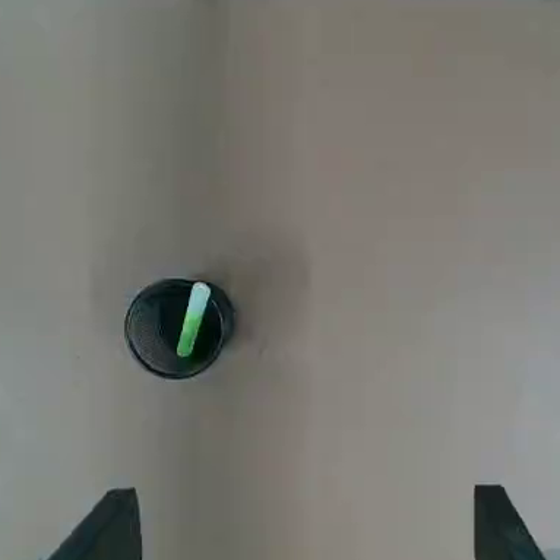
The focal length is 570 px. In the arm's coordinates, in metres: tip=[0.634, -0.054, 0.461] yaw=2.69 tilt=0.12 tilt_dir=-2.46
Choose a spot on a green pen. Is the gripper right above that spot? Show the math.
Green pen: at (199, 296)
Where the gripper would land: (315, 338)
Offset right in the image ≈ -0.101 m
Offset up in the image ≈ 0.049 m
Image right, in the arm's axes = (cos(yaw), sin(yaw)) = (cos(2.69), sin(2.69)) = (-0.900, 0.436)
Image up, in the arm's axes = (-sin(yaw), cos(yaw)) = (-0.436, -0.900)
Move = offset right × image right + offset up × image up = -0.101 × (-0.900, 0.436) + 0.049 × (-0.436, -0.900) = (0.070, -0.088) m
New position = tip + move = (0.634, -0.054) + (0.070, -0.088) = (0.704, -0.142) m
Distance to move = √(0.070² + (-0.088)²) = 0.112 m
Lined up (within 0.02 m)? 0.112 ≥ 0.02, so no
